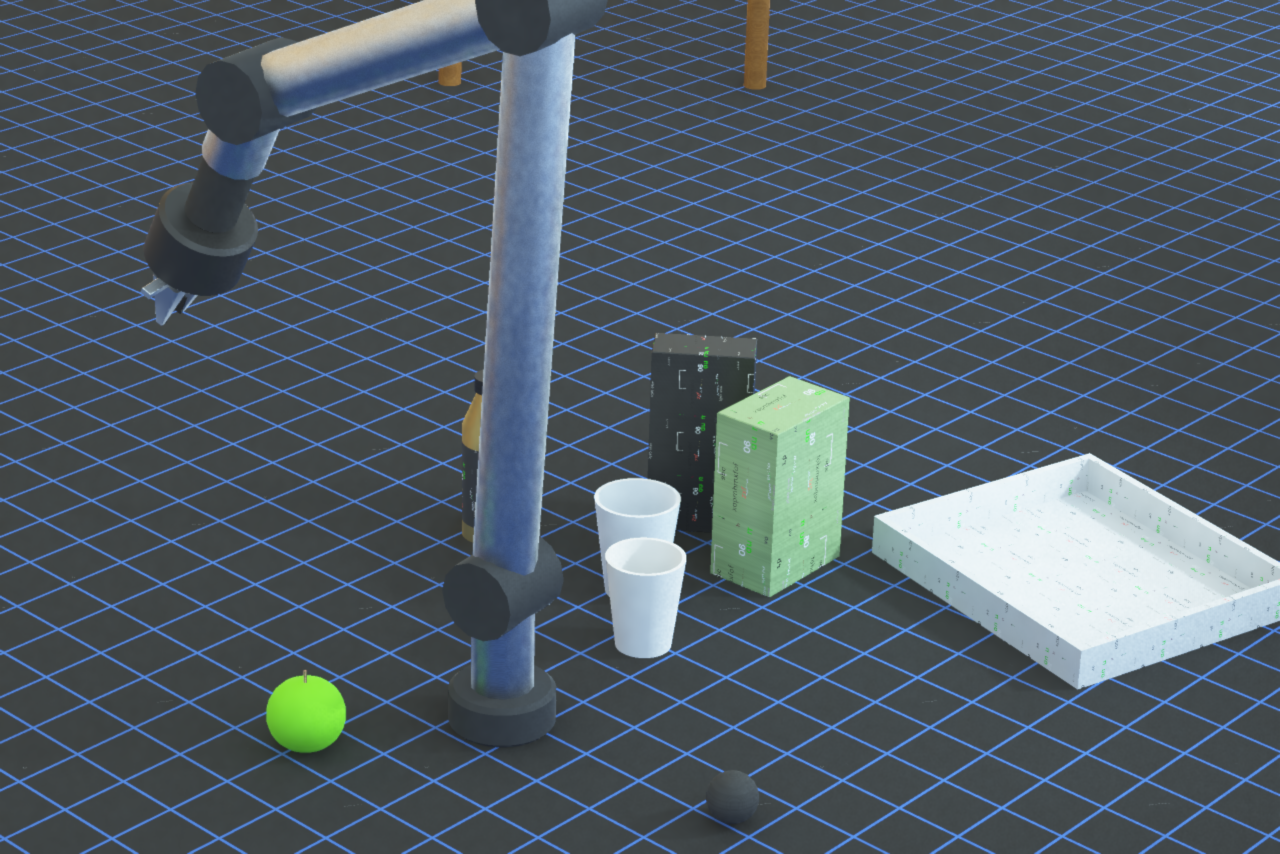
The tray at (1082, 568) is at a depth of 2.65 m.
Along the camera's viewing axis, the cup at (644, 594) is 2.46 m out.
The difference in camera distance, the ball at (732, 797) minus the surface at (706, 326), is -0.86 m.
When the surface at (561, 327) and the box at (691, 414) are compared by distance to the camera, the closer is the box at (691, 414).
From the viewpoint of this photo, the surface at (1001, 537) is 2.70 m away.
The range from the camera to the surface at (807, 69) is 3.86 m.
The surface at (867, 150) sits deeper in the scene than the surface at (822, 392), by 0.99 m.
